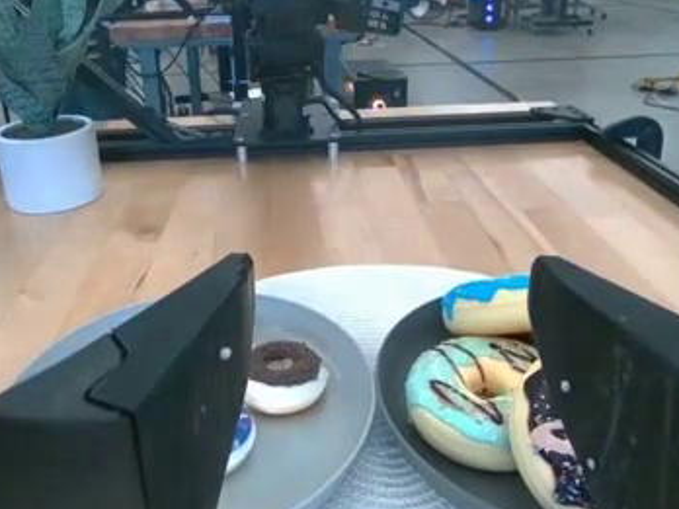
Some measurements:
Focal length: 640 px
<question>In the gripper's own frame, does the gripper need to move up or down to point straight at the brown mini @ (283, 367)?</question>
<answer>Down</answer>
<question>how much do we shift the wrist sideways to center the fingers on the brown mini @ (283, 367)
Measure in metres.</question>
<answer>Left 0.034 m</answer>
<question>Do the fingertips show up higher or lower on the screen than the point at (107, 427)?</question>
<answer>Higher</answer>
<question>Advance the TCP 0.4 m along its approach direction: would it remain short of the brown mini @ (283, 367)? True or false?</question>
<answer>False</answer>
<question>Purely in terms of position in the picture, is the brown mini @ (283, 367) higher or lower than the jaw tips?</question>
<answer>Lower</answer>
